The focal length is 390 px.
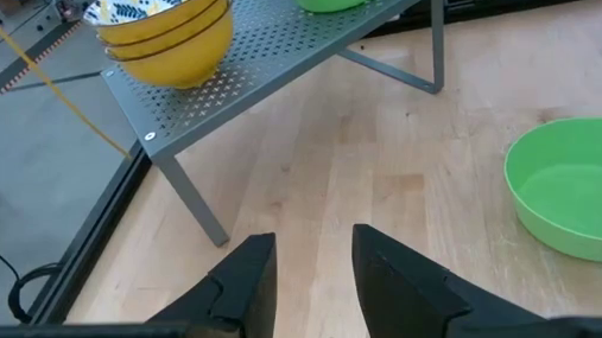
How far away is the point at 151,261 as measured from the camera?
39.5 cm

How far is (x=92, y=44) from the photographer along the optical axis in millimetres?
3291

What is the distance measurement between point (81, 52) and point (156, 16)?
359.2 cm

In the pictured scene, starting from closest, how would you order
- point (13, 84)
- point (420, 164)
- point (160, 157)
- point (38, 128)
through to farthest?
point (160, 157)
point (420, 164)
point (38, 128)
point (13, 84)

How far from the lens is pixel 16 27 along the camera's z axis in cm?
409.4

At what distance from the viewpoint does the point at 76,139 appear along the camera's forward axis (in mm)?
2221

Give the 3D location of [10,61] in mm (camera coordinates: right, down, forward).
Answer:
(-2750, -1022, 3419)

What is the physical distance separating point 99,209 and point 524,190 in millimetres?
455

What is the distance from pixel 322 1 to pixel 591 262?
29.5cm

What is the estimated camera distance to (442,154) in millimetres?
387

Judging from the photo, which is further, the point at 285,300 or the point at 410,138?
the point at 410,138

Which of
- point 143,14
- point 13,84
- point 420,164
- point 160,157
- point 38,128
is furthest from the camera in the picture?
point 13,84

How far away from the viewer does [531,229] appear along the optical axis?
29.8cm

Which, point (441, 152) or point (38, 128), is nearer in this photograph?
point (441, 152)

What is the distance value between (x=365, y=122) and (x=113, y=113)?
222.6 centimetres

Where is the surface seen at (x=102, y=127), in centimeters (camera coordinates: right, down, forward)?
(-117.5, -24.6, 219.4)

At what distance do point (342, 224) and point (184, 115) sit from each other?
0.568ft

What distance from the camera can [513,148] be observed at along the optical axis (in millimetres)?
314

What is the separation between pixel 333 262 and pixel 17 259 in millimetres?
1851

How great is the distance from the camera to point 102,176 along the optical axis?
1.89 m

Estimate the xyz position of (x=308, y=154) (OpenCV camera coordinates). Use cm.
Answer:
(0.7, -1.6, 44.0)

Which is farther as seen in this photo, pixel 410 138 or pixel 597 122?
pixel 410 138

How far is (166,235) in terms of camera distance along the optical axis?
1.361 ft
